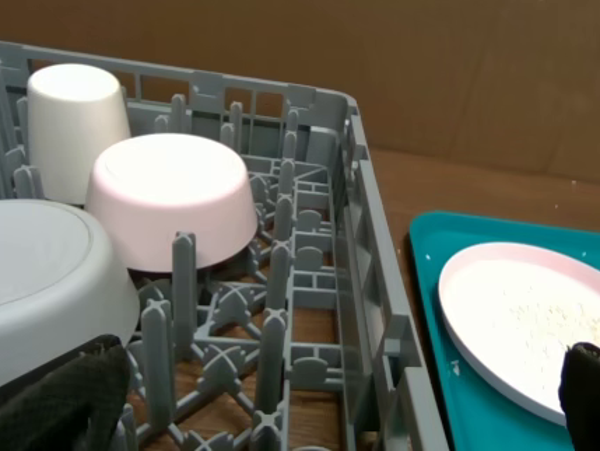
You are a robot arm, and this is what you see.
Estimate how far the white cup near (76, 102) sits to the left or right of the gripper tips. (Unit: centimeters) 17.9 cm to the left
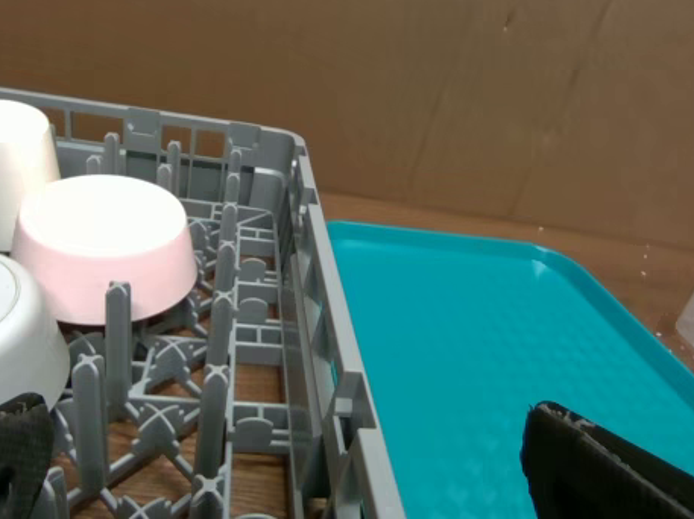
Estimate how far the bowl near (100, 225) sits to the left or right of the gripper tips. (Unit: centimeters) 11.0 cm to the left
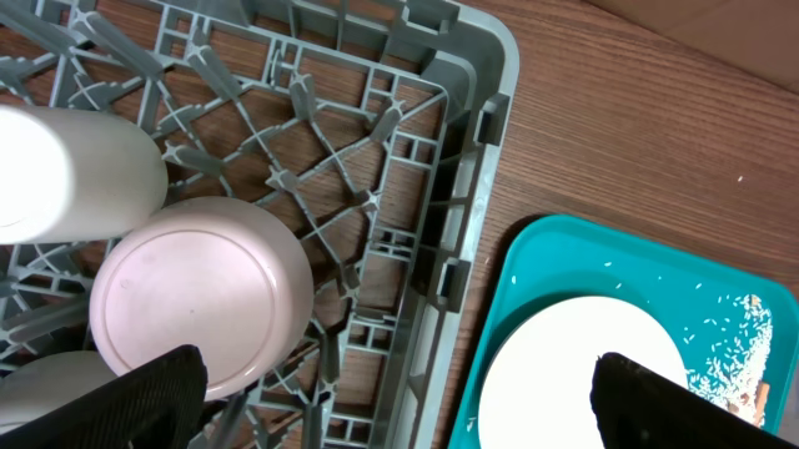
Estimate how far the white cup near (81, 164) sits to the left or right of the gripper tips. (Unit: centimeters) 13.7 cm to the left
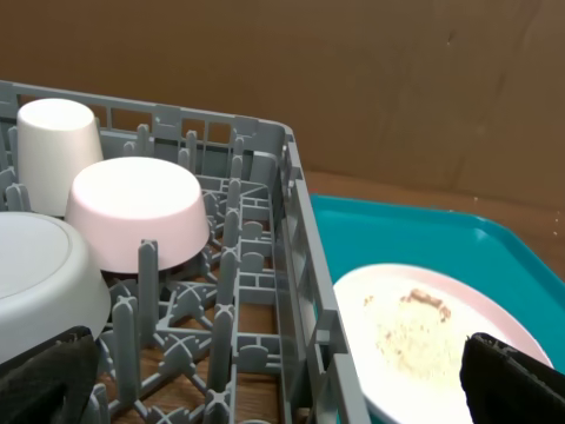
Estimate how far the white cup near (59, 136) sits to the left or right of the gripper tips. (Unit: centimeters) 17.7 cm to the left
